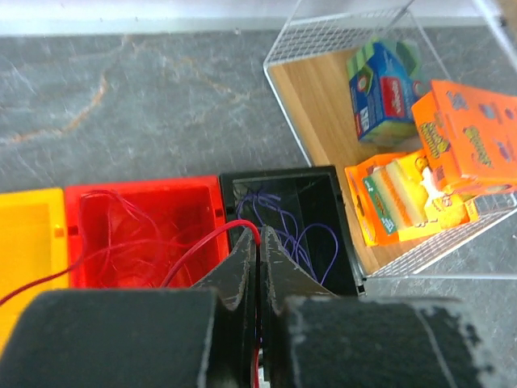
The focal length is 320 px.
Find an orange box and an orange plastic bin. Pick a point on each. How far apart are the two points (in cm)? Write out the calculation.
Orange box: pixel (465, 123), depth ≈ 29.5 cm
Orange plastic bin: pixel (33, 230), depth ≈ 28.5 cm
Offset in the image plane ≈ 41.2 cm
Depth offset = 29.5 − 28.5 = 1.0 cm
Distance = √(offset in the image plane² + depth offset²) = √(41.2² + 1.0²) = 41.2 cm
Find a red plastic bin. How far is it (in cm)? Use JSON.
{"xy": [183, 206], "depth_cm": 31.3}
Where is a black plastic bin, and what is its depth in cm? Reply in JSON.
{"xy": [308, 193], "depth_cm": 35.6}
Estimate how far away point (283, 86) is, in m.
0.406
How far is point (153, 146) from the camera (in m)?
0.347
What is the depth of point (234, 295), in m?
0.076
